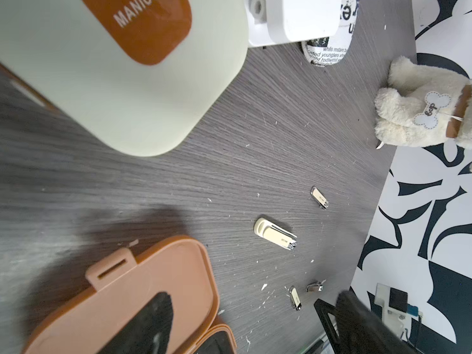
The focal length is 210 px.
What's the lateral misalignment of the cream-handled clipper at [266, 229] relative to the jaws, in mm? Answer in JSON. Positive means left. Answer: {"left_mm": -19}
How far would the fingers have to move in a straight line to touch the orange label, in mm? Answer in JSON. Answer: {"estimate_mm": 122}
Estimate how much forward motion is left before the fingertips draw level with the cream-handled clipper at [266, 229]. [mm] Answer in JSON. Answer: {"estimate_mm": 127}
